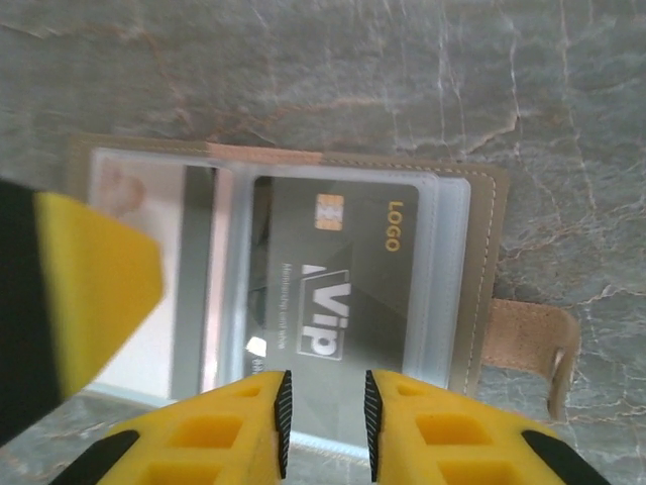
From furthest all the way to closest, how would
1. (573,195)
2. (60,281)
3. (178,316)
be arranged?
1. (178,316)
2. (573,195)
3. (60,281)

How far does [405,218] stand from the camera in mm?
119

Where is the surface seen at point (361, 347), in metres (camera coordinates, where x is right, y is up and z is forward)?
(0.011, -0.034, 0.125)

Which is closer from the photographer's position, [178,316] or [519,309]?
[519,309]

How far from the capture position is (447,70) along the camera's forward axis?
124mm

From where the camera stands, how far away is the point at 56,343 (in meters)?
0.065

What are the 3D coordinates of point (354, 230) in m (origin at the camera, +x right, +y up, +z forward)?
(0.009, 0.003, 0.123)

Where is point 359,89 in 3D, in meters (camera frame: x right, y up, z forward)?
(0.011, 0.050, 0.131)

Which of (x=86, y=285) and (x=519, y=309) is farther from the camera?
(x=519, y=309)

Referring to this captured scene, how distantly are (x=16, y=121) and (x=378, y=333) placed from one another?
173 mm

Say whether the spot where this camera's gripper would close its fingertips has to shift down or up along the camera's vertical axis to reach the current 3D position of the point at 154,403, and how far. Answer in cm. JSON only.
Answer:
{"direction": "down", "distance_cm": 2.6}

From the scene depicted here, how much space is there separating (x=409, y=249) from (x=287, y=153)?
0.054 m

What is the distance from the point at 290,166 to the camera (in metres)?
0.131

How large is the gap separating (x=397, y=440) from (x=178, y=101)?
0.137 m

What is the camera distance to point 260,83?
0.456ft

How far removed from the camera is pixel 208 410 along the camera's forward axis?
7.1 cm

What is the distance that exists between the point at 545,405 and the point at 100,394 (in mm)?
169

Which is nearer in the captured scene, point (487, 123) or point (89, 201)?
point (487, 123)

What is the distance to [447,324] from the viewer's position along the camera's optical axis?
120 millimetres

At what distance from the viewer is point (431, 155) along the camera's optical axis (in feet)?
0.417

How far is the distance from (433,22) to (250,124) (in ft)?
0.227

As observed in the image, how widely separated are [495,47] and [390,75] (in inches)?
1.28

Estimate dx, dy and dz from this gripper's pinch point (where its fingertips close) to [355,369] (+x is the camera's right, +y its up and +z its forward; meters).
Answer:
(0.009, -0.006, 0.033)

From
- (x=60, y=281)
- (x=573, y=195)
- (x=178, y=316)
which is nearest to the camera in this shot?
(x=60, y=281)

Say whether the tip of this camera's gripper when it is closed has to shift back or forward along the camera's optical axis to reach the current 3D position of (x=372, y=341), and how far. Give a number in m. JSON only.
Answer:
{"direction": "forward", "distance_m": 0.031}

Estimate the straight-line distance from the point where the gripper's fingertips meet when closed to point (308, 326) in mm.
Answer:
37

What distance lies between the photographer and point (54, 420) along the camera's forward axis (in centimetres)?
17.1
